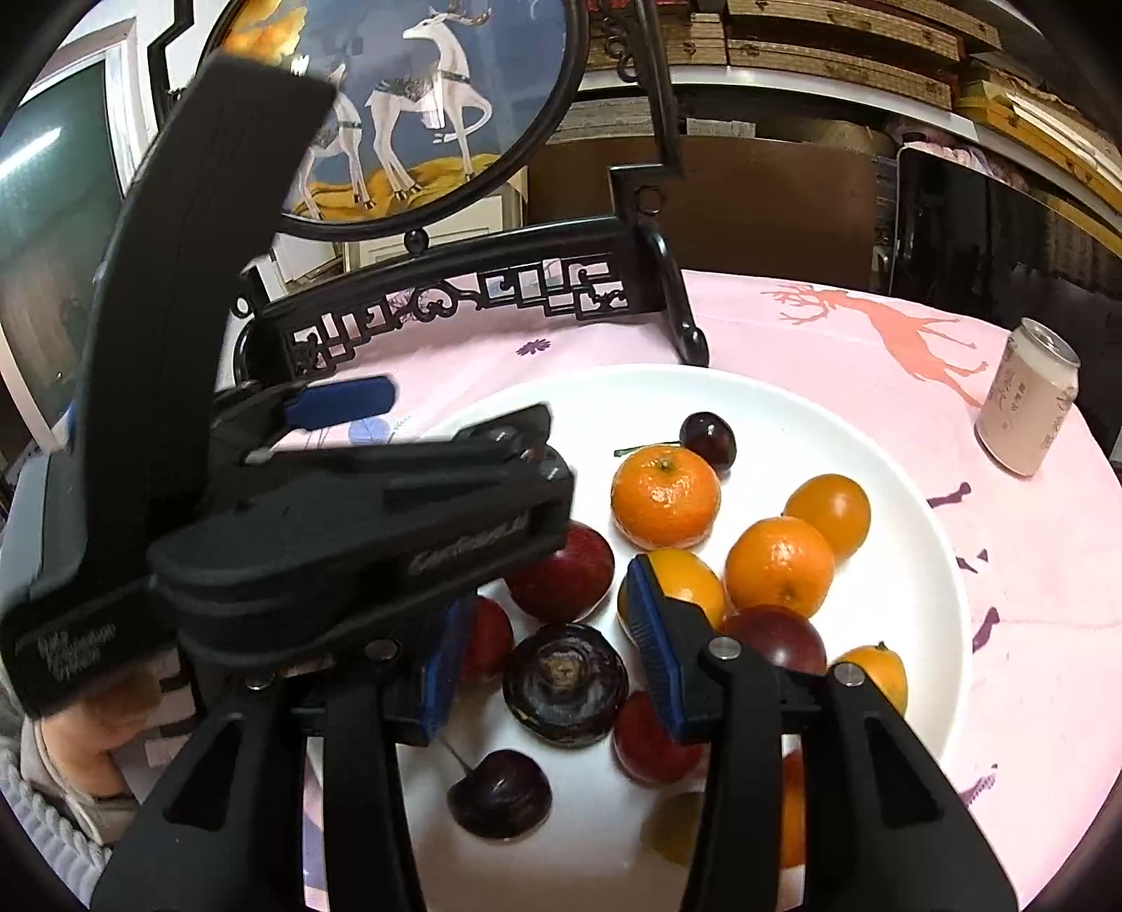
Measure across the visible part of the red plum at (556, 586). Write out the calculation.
Physical size ≈ 3.7 cm
Edge pixels: (525, 613), (608, 543)
Size in pixels = √((608 - 525)² + (613 - 543)²) = 109 px
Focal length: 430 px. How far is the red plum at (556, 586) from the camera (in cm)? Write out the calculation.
Distance = focal length × physical size / size in pixels = 430 × 3.7 / 109 = 14.6 cm
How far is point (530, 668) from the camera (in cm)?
12.3
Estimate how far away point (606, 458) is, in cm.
21.7
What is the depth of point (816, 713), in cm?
6.1
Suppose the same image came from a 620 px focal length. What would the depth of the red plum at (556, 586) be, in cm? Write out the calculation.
Distance = focal length × physical size / size in pixels = 620 × 3.7 / 109 = 21.0 cm
